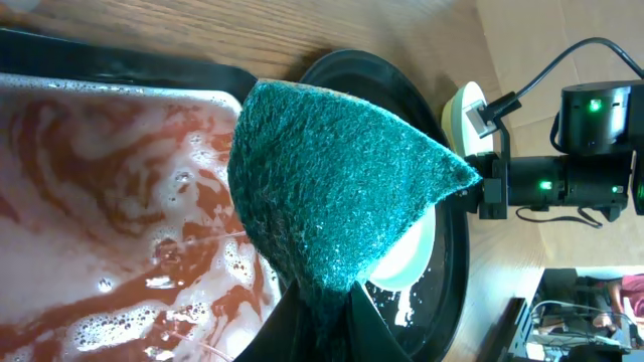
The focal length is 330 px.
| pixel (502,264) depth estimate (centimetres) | 62.7 |
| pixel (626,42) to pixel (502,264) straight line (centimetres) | 57.5 |
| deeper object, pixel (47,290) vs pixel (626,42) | pixel (626,42) |
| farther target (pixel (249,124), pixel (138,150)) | pixel (138,150) |
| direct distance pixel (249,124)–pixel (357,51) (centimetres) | 31.2 |
